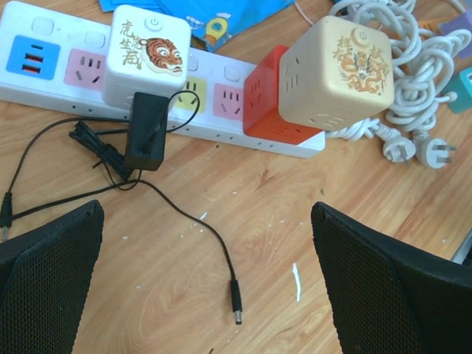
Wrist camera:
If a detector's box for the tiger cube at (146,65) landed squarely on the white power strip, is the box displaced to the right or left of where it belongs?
left

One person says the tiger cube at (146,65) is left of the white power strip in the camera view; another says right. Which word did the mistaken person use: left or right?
left

